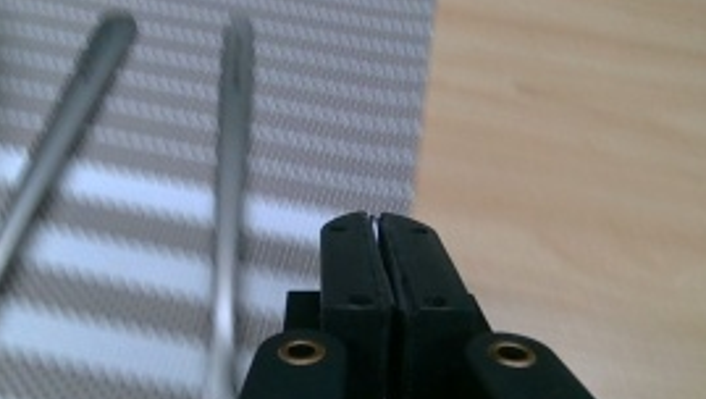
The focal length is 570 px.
Could you estimate how far the spot at pixel (528,200) is from the camera? Report lengths in cm. around 17.4 cm
In terms of depth, which comes first from the camera: the spot at pixel (248,303) or the spot at pixel (460,95)? the spot at pixel (248,303)
What is the distance between the camera and the spot at pixel (644,69)? Report lengths in cm. around 21.8 cm
Give me the depth of the spot at pixel (116,332). Report lengths in cm. around 13.4 cm
How far is the spot at pixel (22,279) from me, looking through this camera? Report lengths in cm. around 13.9 cm
In this picture, how far from the camera is the spot at pixel (51,66)? Report lengths in cm. around 18.2 cm
